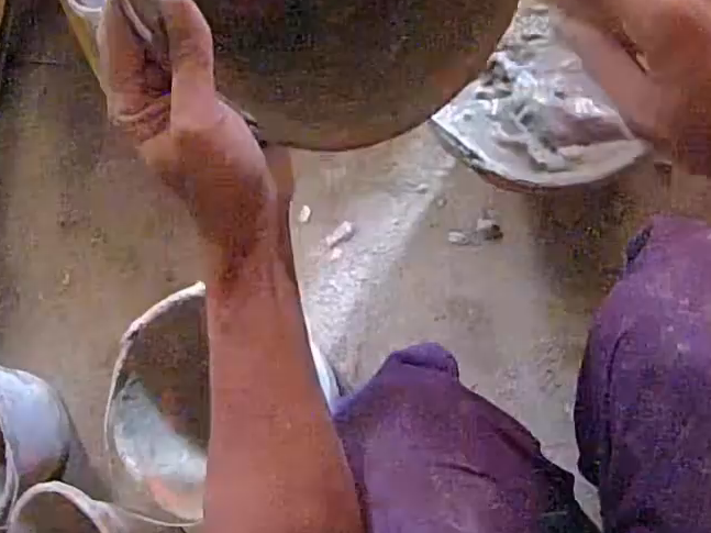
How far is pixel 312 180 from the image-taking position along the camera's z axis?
0.812 metres

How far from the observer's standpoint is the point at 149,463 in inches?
27.32

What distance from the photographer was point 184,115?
299 millimetres

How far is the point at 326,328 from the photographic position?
2.583ft

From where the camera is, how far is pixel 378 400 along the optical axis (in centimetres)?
40.5

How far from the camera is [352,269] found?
77.9 cm

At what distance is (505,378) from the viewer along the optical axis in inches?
28.16

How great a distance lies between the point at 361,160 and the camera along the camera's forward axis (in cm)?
79.7
